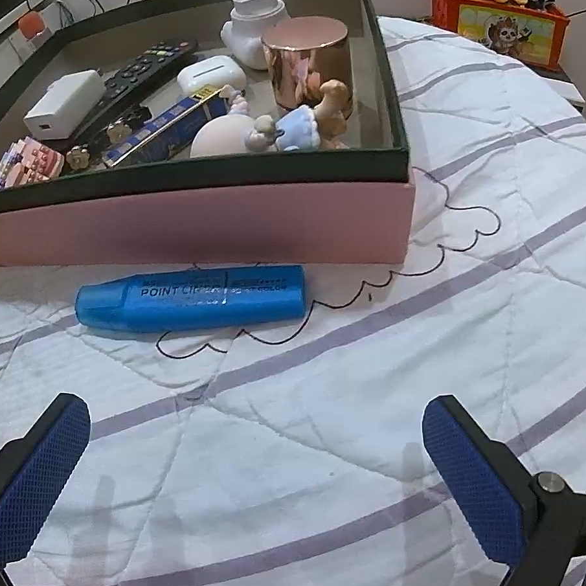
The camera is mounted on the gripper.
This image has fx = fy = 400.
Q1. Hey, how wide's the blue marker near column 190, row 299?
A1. 2.6 centimetres.

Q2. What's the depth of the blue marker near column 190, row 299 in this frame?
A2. 16.0 centimetres.

